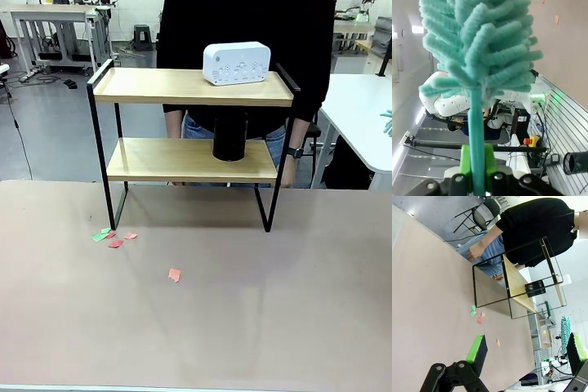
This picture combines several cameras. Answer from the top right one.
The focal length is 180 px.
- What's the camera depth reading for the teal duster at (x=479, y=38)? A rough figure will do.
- 0.1m.
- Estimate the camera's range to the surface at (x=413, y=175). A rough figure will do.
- 2.9m.
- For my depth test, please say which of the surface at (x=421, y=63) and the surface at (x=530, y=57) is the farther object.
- The surface at (x=421, y=63).
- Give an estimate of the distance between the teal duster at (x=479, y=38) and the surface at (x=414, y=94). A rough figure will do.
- 4.5m.
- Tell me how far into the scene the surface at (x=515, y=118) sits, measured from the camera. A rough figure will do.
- 2.4m.
